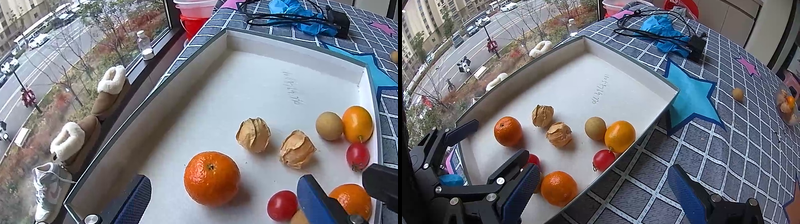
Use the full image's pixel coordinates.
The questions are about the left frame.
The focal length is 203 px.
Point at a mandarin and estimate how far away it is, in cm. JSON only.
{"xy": [212, 179], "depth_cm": 12.3}
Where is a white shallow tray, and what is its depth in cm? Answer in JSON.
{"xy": [294, 43], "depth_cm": 24.3}
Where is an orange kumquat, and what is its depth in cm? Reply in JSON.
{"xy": [358, 124], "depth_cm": 15.1}
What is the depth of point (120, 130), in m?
0.153
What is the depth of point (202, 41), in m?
0.306
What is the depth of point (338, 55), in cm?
22.3
